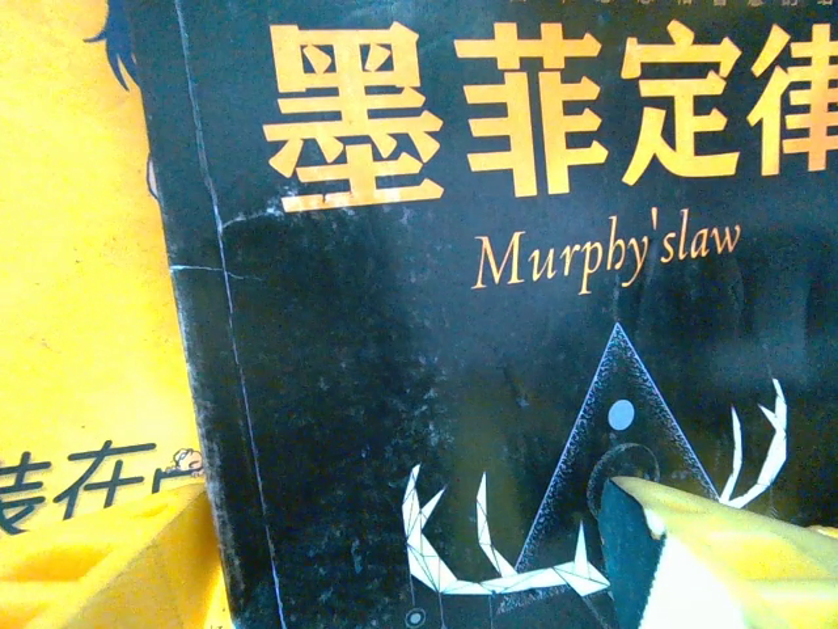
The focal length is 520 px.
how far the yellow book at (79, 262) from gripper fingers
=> The yellow book at (79, 262) is 7.1 centimeters away.
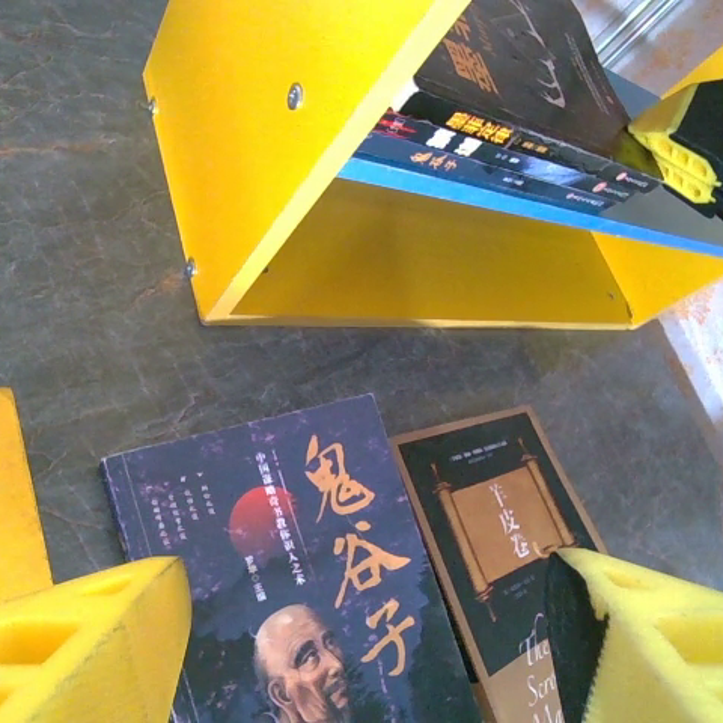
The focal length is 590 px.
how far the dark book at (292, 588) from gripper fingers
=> The dark book at (292, 588) is 20.8 centimeters away.
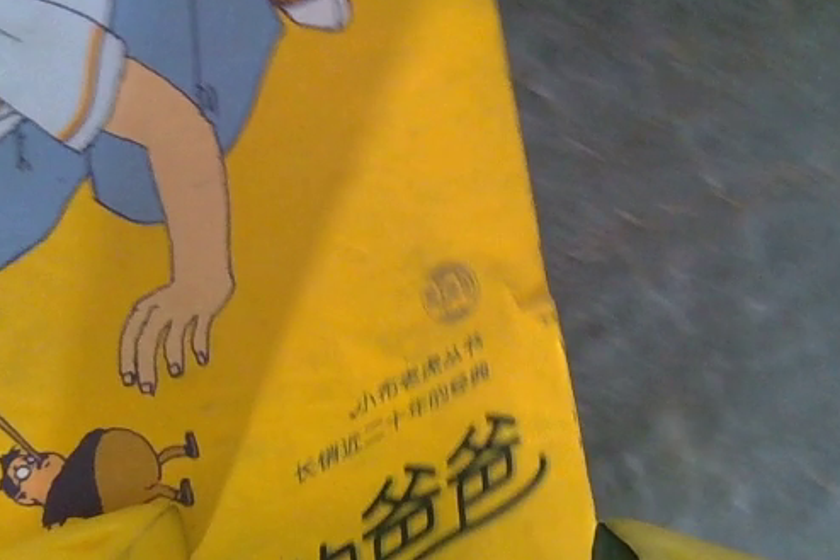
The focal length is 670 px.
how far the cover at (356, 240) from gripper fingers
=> The cover at (356, 240) is 4.6 centimeters away.
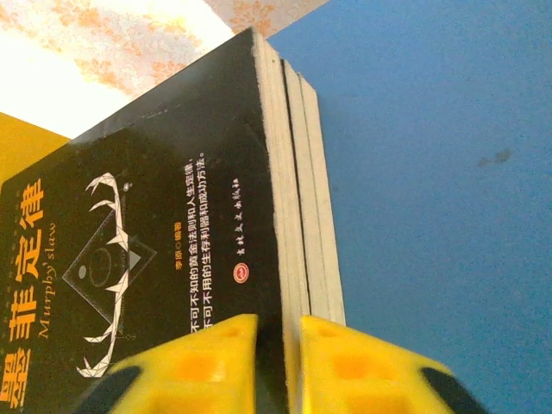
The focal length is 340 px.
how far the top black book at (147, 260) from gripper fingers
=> The top black book at (147, 260) is 6.2 centimeters away.
